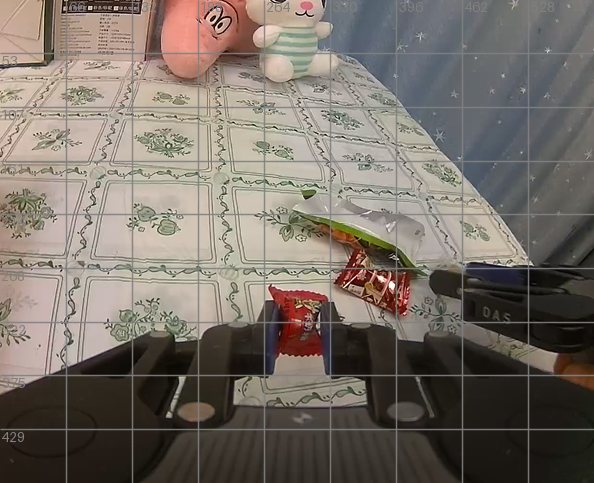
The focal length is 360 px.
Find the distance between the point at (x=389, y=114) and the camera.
18.3in
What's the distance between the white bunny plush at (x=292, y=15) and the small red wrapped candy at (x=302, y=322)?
15.4in
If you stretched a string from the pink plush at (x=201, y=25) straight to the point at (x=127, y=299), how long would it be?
13.4in
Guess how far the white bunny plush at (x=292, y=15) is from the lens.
14.9in
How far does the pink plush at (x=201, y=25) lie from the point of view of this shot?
14.3in
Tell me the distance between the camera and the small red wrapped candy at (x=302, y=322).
5.3in
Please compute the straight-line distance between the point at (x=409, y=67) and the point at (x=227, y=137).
22.4in
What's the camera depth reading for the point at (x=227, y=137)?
12.5in
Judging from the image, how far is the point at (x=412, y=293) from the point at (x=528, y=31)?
28.2in
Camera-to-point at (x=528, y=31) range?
22.2in
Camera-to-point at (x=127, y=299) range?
7.6in
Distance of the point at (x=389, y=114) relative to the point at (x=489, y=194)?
27.0in
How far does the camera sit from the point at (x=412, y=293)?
10.3in
